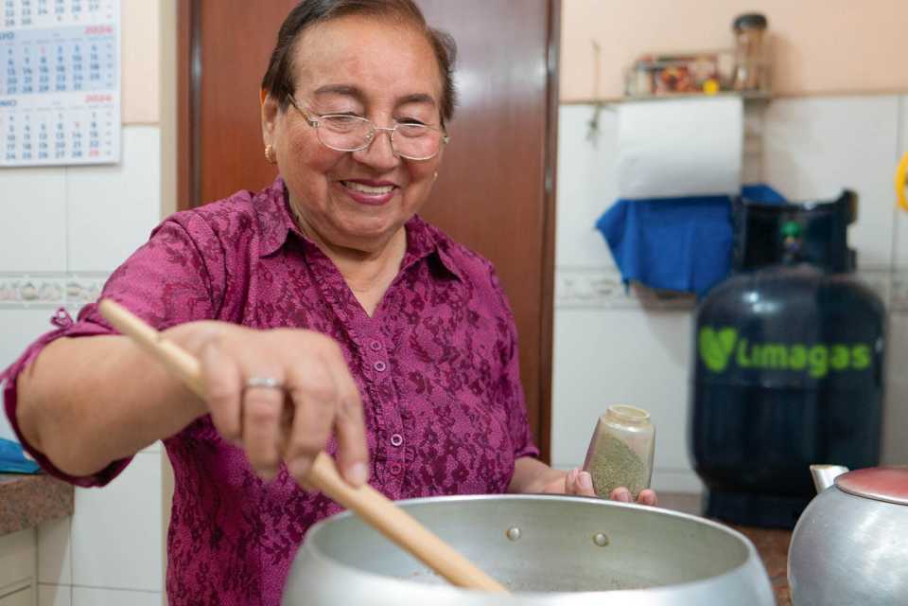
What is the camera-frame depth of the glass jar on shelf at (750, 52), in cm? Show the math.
Edges: (750, 11), (750, 93)
Physical size across the view ~ 18.5 cm
Size in the image = 93 - 11 = 82 px
Focal length ~ 840 px
Distance = focal length * physical size / size in the image = 840 * 18.5 / 82 = 189.5 cm
